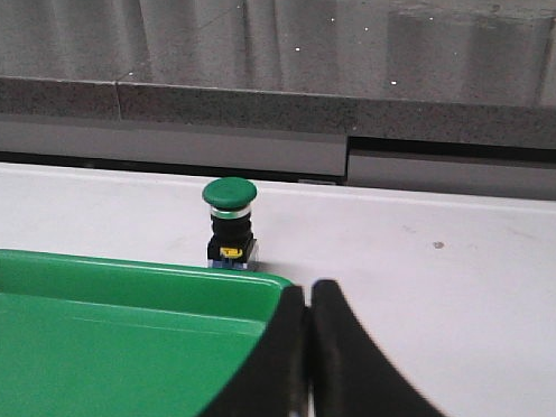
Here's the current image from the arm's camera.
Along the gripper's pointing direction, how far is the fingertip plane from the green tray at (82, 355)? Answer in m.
0.188 metres
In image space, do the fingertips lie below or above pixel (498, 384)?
above
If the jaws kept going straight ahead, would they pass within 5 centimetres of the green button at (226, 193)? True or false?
false
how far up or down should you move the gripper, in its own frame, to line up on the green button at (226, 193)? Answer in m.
down 0.077 metres
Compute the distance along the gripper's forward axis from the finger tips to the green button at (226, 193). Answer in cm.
25.8 centimetres
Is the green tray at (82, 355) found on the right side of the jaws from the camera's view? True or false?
false
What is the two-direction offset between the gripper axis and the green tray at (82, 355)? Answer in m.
left 0.144 metres; down 0.158 metres
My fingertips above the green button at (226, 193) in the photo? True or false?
false
